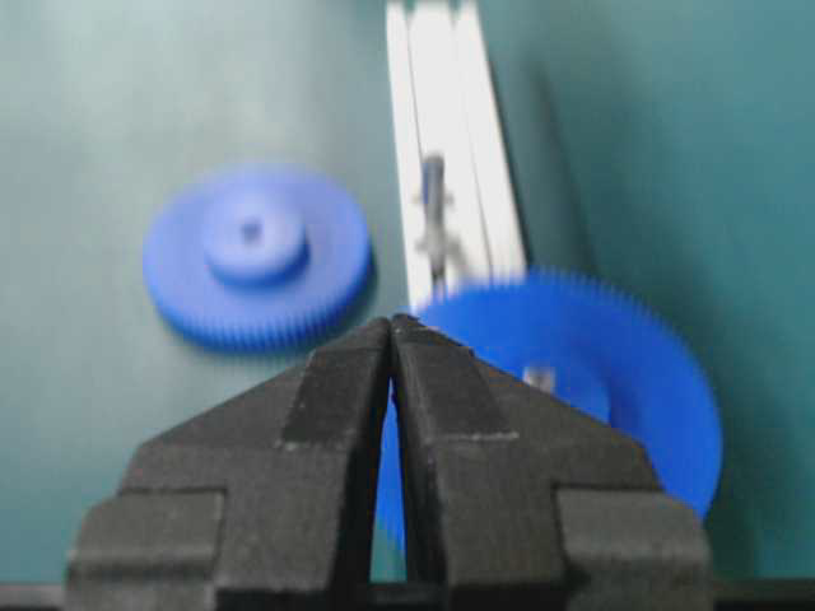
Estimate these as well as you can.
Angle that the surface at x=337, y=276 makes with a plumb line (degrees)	87 deg
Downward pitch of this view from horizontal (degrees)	53 deg
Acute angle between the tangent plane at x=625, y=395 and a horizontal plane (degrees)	1 deg
